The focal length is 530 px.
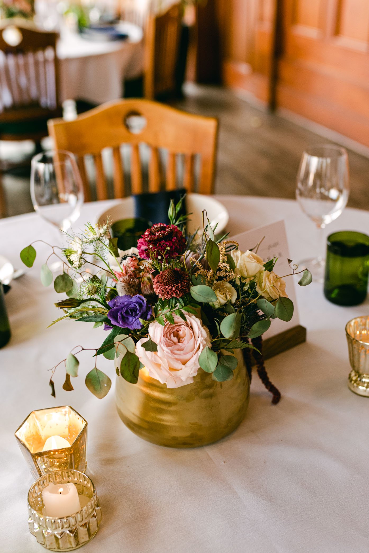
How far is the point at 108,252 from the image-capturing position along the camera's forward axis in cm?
66

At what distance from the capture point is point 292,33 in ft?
14.3

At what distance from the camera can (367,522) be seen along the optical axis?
0.56 meters

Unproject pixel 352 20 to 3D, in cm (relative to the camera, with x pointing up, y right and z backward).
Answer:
(174, 114, -361)

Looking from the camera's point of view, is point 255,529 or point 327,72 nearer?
point 255,529

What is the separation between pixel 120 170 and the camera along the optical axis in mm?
1528

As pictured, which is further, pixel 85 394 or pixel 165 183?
pixel 165 183

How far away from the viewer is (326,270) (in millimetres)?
909

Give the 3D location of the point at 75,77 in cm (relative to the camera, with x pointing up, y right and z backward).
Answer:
(108, -59, -290)

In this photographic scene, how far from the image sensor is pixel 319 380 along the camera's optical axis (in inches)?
30.0

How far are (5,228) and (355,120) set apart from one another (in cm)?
323

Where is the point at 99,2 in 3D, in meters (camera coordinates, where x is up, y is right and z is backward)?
(2.34, -0.73, -4.57)

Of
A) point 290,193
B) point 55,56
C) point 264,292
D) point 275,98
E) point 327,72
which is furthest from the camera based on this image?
point 275,98

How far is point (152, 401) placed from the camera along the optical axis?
0.62 meters

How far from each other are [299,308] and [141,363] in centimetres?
43

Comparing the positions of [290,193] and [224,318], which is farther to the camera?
[290,193]

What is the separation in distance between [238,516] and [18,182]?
3326mm

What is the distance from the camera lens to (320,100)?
4178 mm

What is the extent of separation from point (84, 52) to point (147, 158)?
106 cm

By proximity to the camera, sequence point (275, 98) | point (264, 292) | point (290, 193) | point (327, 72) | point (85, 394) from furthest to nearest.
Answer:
point (275, 98), point (327, 72), point (290, 193), point (85, 394), point (264, 292)

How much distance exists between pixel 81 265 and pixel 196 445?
264mm

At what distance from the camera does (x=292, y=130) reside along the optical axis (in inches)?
170

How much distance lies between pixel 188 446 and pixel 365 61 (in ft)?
11.6
